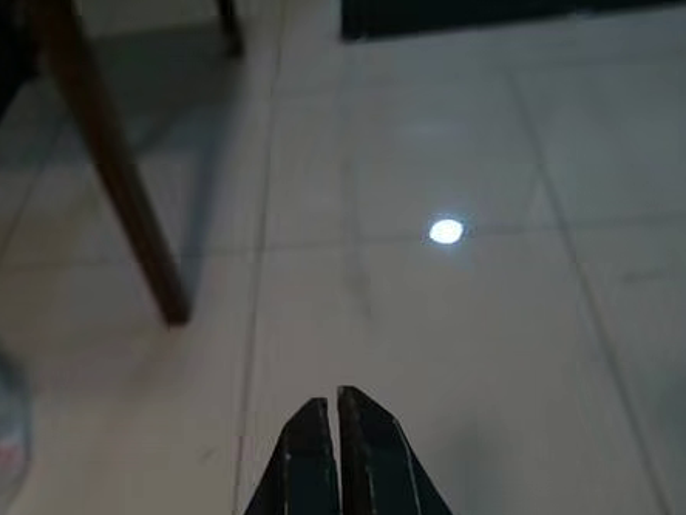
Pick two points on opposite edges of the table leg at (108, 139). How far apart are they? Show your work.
Actual span: about 4.9 cm
Opposite edges: (88, 148), (122, 134)
Apparent span = sqrt((122 - 88)^2 + (148 - 134)^2) = 37 px
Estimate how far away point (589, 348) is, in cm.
95.0
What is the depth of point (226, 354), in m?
1.040
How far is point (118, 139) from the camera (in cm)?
84.4
